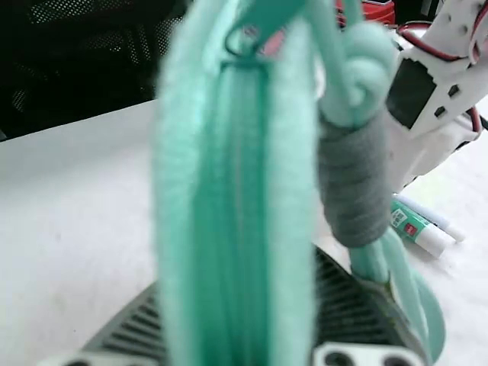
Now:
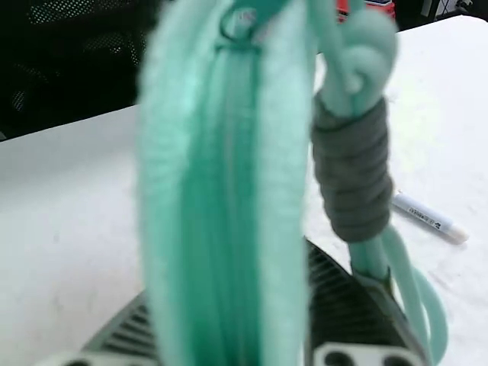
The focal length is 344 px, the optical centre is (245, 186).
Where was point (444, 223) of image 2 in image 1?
[441, 224]
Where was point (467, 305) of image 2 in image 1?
[464, 304]
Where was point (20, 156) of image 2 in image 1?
[21, 156]
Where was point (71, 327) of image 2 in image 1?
[72, 326]
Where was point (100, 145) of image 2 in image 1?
[100, 145]
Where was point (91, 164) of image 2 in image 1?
[92, 164]
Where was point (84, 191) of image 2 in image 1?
[84, 191]
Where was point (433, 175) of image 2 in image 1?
[431, 176]
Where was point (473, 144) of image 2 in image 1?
[471, 145]
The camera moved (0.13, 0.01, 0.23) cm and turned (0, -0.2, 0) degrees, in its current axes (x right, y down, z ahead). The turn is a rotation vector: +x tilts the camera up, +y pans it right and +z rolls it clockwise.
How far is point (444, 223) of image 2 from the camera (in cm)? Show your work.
Same point in image 1: (441, 224)
Lens distortion: small
Corrected for the turn = (441, 224) rotated by (0, 0.2, 0) degrees = (443, 224)
Parallax in x = 443 − 444 = -1 px, too small to triangulate
Depth ≈ 31.4 cm
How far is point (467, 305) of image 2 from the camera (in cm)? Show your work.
Same point in image 1: (464, 304)
Lens distortion: small
Corrected for the turn = (464, 304) rotated by (0, 0.2, 0) degrees = (466, 304)
Parallax in x = 466 − 467 = -1 px, too small to triangulate
Depth ≈ 26.6 cm
